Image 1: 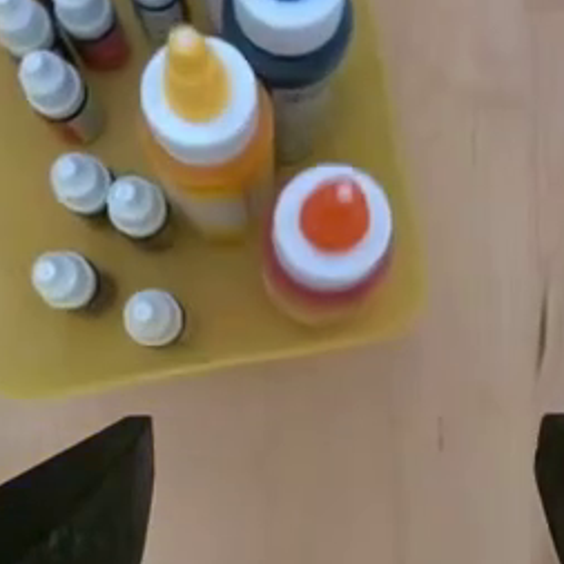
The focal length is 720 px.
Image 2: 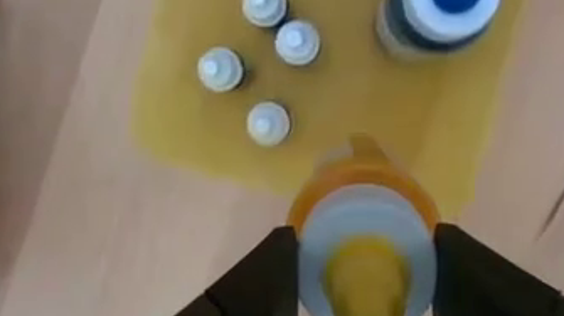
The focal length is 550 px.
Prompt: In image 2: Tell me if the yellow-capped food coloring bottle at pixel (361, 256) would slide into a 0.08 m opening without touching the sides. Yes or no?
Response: yes

